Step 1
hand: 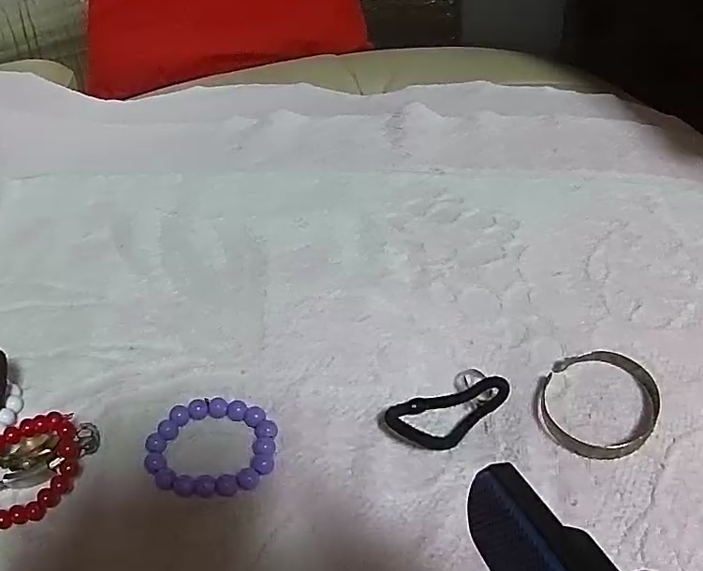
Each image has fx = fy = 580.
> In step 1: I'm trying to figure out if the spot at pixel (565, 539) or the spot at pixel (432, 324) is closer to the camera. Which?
It looks like the spot at pixel (565, 539) is nearer.
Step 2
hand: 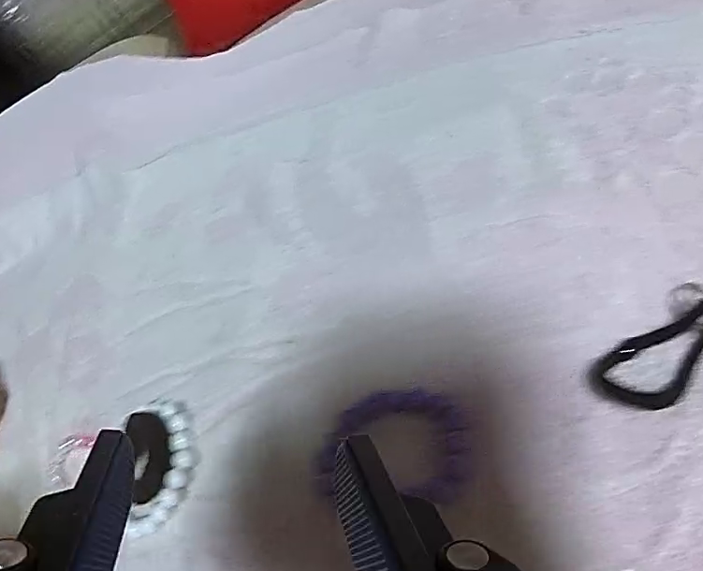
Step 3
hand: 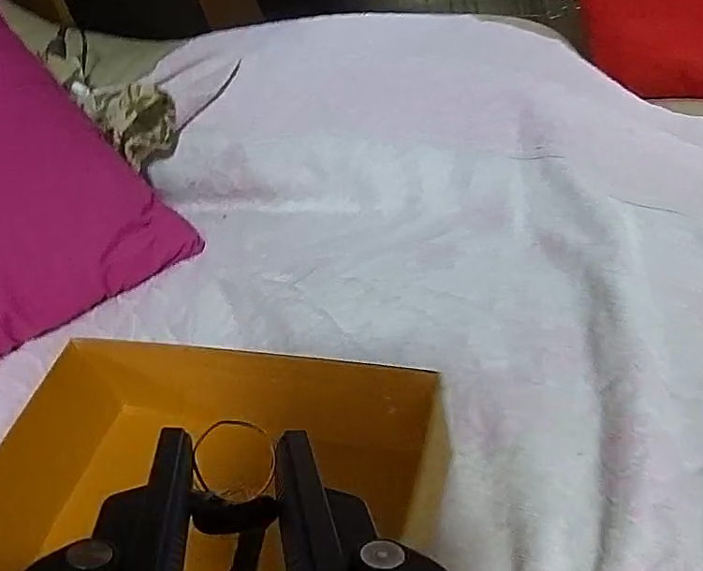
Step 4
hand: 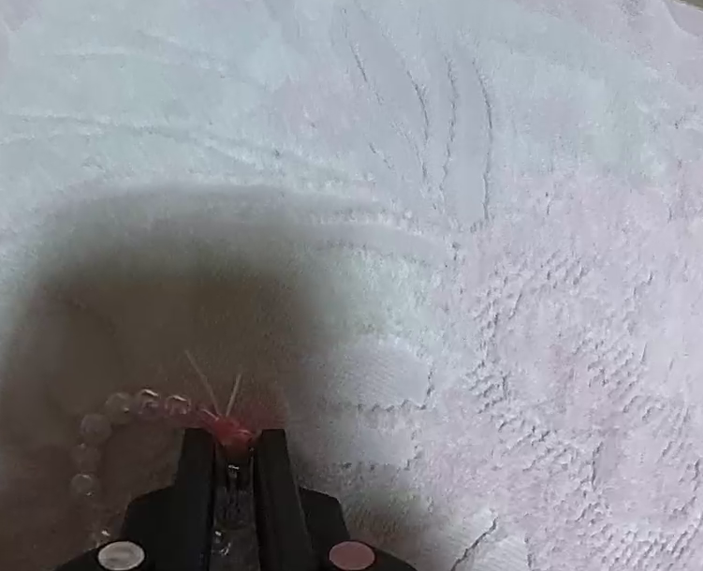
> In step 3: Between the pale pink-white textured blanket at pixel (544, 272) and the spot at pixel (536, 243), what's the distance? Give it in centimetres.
Somewhere around 3.1 cm.
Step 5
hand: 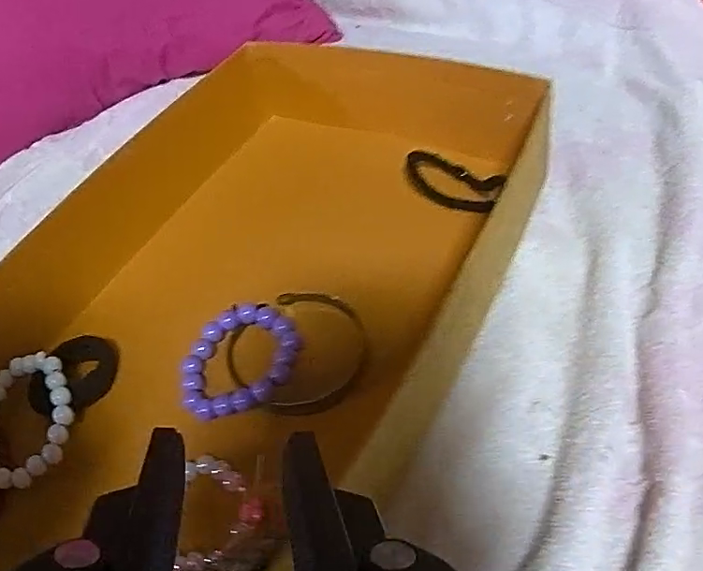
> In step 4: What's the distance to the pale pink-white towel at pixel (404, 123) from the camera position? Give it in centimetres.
Roughly 20.8 cm from the viewpoint.
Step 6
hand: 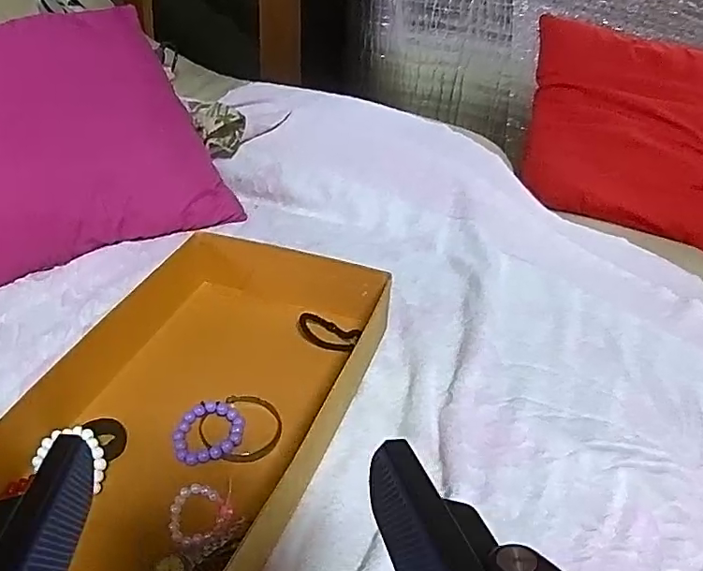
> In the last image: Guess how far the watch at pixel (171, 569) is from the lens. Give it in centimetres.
31.4 cm.
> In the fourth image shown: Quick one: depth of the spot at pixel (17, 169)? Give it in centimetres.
Maybe 17.4 cm.
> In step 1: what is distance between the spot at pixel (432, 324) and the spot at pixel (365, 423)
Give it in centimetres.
Around 7.2 cm, point to point.
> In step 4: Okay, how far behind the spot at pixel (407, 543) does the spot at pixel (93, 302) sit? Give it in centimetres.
The gap is 2.4 cm.
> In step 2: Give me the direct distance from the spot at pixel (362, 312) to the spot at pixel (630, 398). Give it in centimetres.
Looks like 12.3 cm.
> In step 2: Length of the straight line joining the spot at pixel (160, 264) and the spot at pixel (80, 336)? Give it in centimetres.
I'd say 7.6 cm.
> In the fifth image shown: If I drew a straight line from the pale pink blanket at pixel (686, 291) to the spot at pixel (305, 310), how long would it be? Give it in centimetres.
I get 19.3 cm.
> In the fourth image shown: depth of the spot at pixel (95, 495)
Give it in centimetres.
Approximately 12.0 cm.
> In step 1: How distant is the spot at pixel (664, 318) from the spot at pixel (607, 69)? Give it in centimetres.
That's roughly 78.3 cm.
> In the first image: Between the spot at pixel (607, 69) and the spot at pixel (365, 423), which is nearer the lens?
The spot at pixel (365, 423) is in front.
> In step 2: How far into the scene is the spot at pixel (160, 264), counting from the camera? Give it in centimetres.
Estimated at 36.8 cm.
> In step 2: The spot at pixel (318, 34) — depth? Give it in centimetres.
46.8 cm.
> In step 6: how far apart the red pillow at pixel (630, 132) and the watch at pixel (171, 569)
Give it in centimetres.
Just about 94.3 cm.
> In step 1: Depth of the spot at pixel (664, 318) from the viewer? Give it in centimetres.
About 29.7 cm from the camera.
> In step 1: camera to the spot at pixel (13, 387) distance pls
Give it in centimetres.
Around 27.4 cm.
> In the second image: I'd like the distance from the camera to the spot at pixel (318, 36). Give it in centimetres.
Estimated at 46.2 cm.
